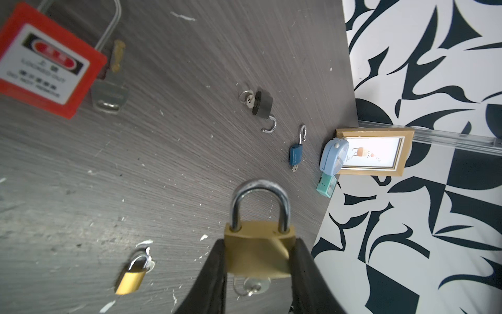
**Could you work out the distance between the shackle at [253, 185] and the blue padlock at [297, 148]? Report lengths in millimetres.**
It comes to 287mm.

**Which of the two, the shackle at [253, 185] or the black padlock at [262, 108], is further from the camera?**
The black padlock.

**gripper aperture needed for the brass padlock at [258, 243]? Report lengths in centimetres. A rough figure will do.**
I'd say 3cm.

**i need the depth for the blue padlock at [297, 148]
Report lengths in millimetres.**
Somewhere near 355mm.

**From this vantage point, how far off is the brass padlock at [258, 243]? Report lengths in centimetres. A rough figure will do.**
I'd say 9cm.

